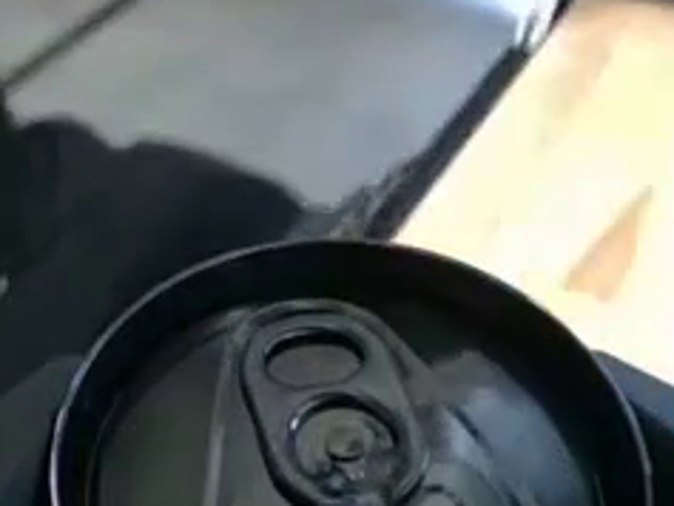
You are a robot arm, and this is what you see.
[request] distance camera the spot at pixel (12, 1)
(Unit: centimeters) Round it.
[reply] about 269 centimeters
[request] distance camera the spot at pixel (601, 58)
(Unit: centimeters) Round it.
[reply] about 73 centimeters
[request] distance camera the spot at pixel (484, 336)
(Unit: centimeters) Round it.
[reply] about 10 centimeters
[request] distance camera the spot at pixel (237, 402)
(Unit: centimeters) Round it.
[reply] about 9 centimeters
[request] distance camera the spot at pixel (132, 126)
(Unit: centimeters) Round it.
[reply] about 217 centimeters
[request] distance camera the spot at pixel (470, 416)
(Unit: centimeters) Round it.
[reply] about 9 centimeters
